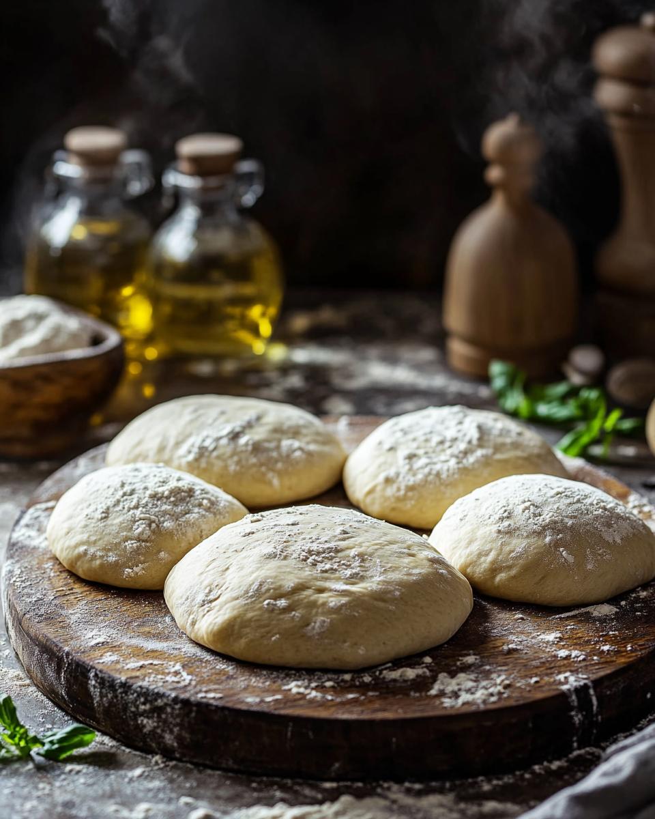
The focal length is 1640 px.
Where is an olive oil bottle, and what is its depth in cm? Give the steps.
Position in the image: (213, 256)
Endpoints: (211, 134), (214, 355)
Size in the image = √((214 − 211)² + (355 − 134)²) = 221 px
True size ≈ 15.7 cm
Distance from the camera = focal length × true size / size in the image = 1640 × 15.7 / 221 = 116.5 cm
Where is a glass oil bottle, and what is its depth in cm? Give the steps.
Position in the image: (95, 232)
Endpoints: (89, 127), (127, 353)
Size in the image = √((127 − 89)² + (353 − 127)²) = 229 px
True size ≈ 16.3 cm
Distance from the camera = focal length × true size / size in the image = 1640 × 16.3 / 229 = 116.7 cm
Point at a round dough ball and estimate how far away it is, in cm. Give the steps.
Position in the image: (316, 591)
Endpoints: (166, 586), (471, 594)
Size in the image = √((471 − 166)² + (594 − 586)²) = 305 px
True size ≈ 15.0 cm
Distance from the camera = focal length × true size / size in the image = 1640 × 15.0 / 305 = 80.7 cm
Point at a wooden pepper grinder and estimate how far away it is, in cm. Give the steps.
Position in the image: (510, 269)
Endpoints: (507, 360), (512, 114)
Size in the image = √((512 − 507)² + (360 − 114)²) = 246 px
True size ≈ 17.2 cm
Distance from the camera = focal length × true size / size in the image = 1640 × 17.2 / 246 = 114.7 cm
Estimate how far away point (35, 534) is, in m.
0.900
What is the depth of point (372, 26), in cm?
128.4
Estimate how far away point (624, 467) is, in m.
1.041
